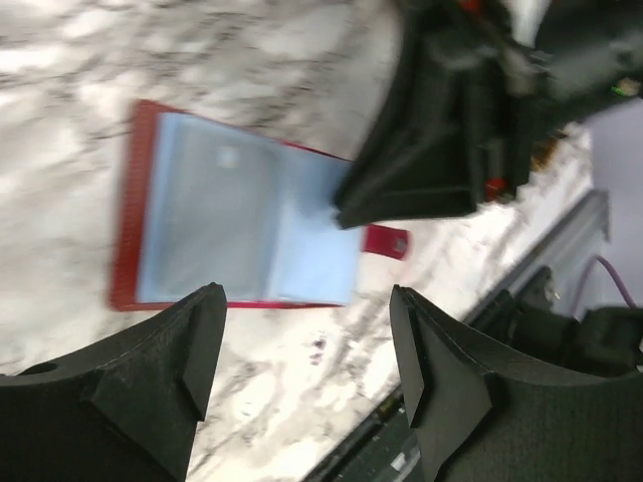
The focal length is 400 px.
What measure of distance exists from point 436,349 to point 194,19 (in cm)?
19.9

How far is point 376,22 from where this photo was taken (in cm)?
27.5

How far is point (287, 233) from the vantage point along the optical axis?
0.249 meters

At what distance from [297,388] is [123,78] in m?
0.219

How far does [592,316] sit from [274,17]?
403 millimetres

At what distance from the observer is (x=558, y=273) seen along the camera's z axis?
1.801 ft

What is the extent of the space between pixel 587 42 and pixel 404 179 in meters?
0.092

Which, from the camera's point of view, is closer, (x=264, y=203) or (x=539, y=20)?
(x=539, y=20)

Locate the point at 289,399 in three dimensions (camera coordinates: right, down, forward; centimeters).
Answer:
(-2.5, 10.9, 27.9)

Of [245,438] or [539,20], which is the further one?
[245,438]

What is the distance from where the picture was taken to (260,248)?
242 millimetres

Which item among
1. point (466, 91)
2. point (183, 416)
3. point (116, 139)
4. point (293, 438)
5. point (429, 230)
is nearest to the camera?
point (183, 416)

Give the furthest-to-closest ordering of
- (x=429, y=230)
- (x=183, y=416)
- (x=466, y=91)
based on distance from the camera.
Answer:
(x=429, y=230) → (x=466, y=91) → (x=183, y=416)

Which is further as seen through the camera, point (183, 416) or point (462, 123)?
point (462, 123)

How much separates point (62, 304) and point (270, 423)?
6.13 inches

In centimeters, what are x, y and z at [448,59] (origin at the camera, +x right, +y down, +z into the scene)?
(4.4, -6.6, 13.9)

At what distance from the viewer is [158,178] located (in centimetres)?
19.2

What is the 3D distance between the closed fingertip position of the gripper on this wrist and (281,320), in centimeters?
12.1

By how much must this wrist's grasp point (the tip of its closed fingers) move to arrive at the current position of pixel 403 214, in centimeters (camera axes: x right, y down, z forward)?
(5.1, -3.7, 7.4)

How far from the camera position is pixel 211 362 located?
0.133 meters

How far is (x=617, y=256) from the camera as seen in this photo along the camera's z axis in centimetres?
64.5

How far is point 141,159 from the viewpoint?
0.188 metres

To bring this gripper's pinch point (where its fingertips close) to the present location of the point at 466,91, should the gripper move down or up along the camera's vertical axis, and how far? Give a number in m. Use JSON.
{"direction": "up", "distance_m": 0.077}

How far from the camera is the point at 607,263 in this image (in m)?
0.656

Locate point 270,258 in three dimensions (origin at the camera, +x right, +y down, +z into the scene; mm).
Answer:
(-34, 8, 246)

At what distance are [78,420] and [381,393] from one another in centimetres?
31.2

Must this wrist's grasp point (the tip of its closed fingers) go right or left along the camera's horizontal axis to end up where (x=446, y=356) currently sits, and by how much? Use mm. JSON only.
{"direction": "right", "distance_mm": 33}
